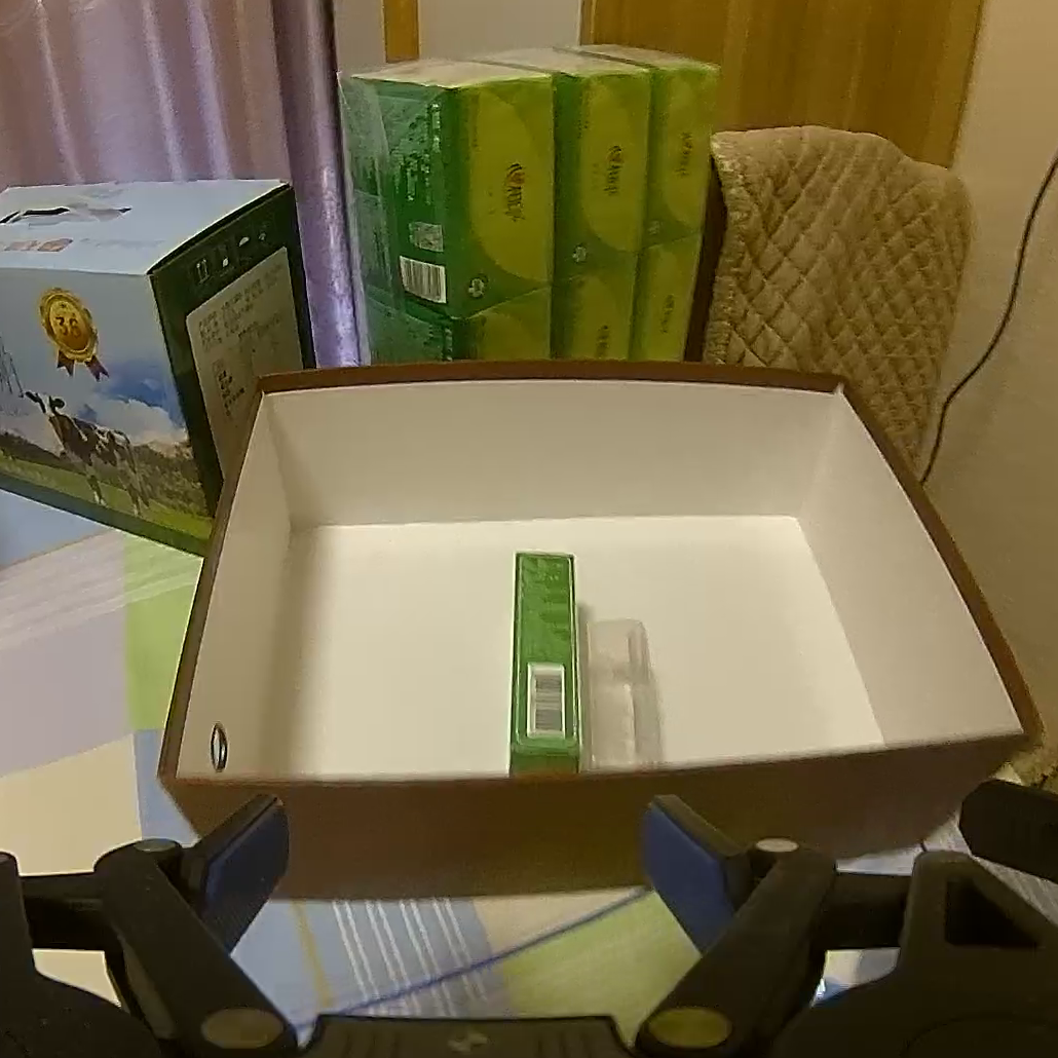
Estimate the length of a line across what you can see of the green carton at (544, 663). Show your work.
True span ≈ 2.9 cm
Edges: (513, 663), (576, 663)
Span in the image = 576 - 513 = 63 px
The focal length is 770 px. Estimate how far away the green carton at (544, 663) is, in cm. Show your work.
Depth = focal length · true span / span in the image = 770 · 2.9 / 63 = 35.4 cm
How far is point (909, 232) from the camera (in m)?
0.62
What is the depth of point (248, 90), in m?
0.98
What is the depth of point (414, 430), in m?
0.42
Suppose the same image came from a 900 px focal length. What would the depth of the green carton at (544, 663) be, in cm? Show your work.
Depth = focal length · true span / span in the image = 900 · 2.9 / 63 = 41.4 cm
